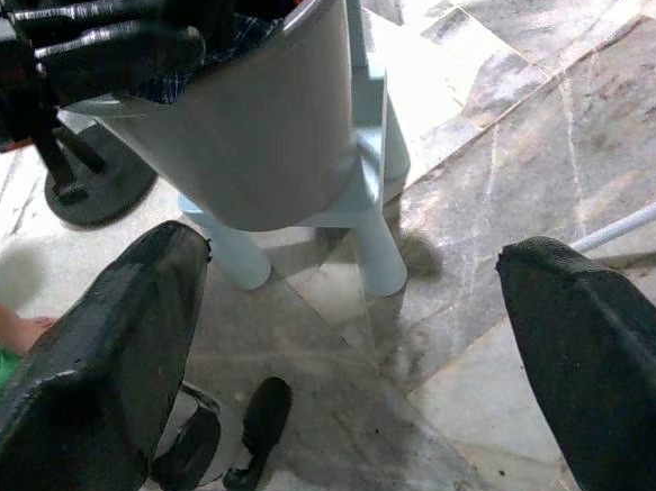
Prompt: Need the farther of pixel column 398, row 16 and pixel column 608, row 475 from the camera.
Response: It would be pixel column 398, row 16.

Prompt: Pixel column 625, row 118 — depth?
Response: 870 mm from the camera.

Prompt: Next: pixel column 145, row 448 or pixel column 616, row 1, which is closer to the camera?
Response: That would be pixel column 145, row 448.

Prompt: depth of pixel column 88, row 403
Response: Maybe 59 mm.

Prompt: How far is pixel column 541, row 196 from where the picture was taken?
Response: Around 835 mm.

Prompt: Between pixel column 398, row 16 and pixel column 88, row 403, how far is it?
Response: It's about 1183 mm.

